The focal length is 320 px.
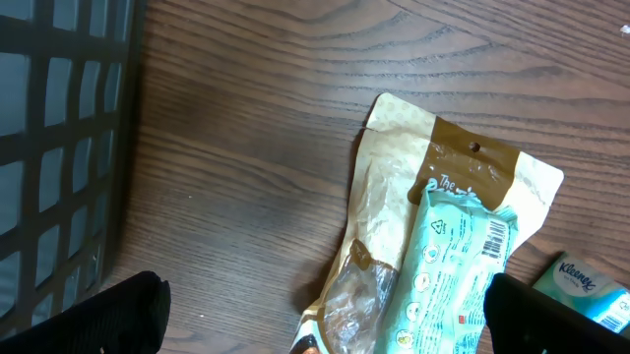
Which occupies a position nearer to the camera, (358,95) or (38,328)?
(38,328)

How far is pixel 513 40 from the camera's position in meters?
0.212

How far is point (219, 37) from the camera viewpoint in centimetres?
20.8

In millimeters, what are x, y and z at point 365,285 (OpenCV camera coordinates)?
(34, 75, 221)

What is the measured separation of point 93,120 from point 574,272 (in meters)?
0.325

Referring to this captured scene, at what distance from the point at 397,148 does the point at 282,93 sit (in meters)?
0.086

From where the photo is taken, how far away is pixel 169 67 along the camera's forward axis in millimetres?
212

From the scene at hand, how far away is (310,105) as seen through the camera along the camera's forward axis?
0.724ft

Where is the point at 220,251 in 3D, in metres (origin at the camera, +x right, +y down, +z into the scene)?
(-0.075, 0.058, 0.249)

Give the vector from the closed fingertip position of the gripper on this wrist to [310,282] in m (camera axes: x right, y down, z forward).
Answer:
(-0.004, 0.051, 0.163)

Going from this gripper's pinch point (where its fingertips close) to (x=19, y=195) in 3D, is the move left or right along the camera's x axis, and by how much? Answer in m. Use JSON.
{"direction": "left", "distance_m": 0.105}

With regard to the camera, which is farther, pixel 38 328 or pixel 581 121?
pixel 581 121

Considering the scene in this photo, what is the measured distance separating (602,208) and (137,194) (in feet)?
1.167

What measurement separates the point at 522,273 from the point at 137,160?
12.32 inches

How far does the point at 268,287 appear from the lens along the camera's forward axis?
25.9 centimetres

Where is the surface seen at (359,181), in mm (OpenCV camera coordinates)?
(30, 3, 221)

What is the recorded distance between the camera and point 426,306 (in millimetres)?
202

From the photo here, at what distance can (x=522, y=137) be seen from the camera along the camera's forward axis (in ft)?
0.753

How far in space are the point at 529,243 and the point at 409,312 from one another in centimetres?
12.7

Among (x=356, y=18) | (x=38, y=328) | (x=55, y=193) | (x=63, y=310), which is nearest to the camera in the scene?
(x=38, y=328)

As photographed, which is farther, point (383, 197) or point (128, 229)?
point (128, 229)

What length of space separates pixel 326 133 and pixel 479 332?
0.177 metres

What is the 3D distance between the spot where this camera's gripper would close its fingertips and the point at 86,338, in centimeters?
5.5

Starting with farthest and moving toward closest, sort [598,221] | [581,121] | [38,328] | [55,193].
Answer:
1. [598,221]
2. [581,121]
3. [55,193]
4. [38,328]

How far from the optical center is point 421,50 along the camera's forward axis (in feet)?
0.696

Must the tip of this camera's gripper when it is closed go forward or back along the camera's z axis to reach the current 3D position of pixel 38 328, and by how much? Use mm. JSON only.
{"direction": "back", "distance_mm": 34}

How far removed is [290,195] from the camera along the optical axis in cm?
23.8
